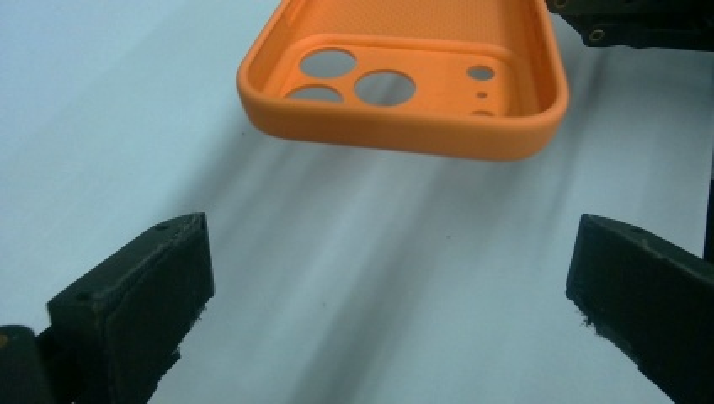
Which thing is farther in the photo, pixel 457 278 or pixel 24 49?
pixel 24 49

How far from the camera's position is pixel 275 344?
167 mm

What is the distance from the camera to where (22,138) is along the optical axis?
19.7 centimetres

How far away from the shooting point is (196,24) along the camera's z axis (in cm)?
24.0

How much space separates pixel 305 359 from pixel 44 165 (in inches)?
6.72

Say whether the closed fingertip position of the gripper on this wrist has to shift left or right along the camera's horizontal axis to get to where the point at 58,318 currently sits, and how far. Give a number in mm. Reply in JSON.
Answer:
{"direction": "left", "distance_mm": 54}

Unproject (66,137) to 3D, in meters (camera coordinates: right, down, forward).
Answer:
(-0.160, -0.036, 0.200)

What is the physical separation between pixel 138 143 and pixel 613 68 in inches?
12.35

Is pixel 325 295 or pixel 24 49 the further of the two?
pixel 24 49

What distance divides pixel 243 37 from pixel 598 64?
24.6 centimetres

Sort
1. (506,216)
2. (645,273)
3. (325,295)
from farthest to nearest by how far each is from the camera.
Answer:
1. (506,216)
2. (325,295)
3. (645,273)

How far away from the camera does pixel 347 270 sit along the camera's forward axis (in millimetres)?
183

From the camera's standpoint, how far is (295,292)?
0.177 meters

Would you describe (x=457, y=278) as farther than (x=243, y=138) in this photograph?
No

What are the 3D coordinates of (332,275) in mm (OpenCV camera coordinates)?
(-12, 36, 182)

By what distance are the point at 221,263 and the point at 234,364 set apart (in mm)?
47

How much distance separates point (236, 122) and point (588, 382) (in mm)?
227

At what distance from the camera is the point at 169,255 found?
0.071m

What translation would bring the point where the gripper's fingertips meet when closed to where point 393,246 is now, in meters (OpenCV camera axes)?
(0.009, 0.016, 0.076)

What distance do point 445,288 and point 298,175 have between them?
98 mm

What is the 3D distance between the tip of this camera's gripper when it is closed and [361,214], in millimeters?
82

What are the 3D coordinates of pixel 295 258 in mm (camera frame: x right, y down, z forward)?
(-31, 28, 183)

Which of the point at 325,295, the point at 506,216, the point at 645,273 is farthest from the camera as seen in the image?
the point at 506,216

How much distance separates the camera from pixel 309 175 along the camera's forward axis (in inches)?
7.95

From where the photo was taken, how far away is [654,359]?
67mm

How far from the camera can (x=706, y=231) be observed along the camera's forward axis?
21.2 cm

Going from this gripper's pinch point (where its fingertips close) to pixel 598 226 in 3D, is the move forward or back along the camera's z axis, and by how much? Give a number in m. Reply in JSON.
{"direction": "back", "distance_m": 0.035}
